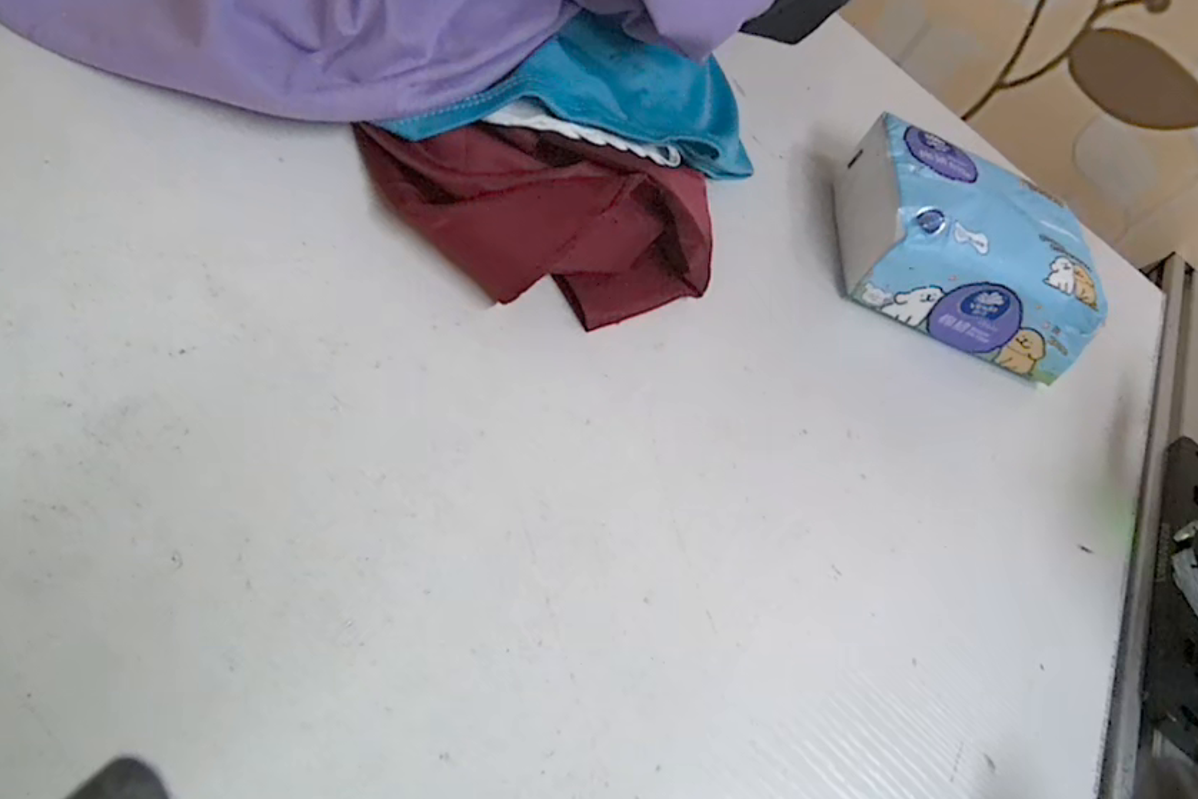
what length is the maroon garment
Use cm.
Approximately 15.5 cm.
How far away does the maroon garment sit from the point where this was shot? Use cm.
Approximately 41.7 cm.
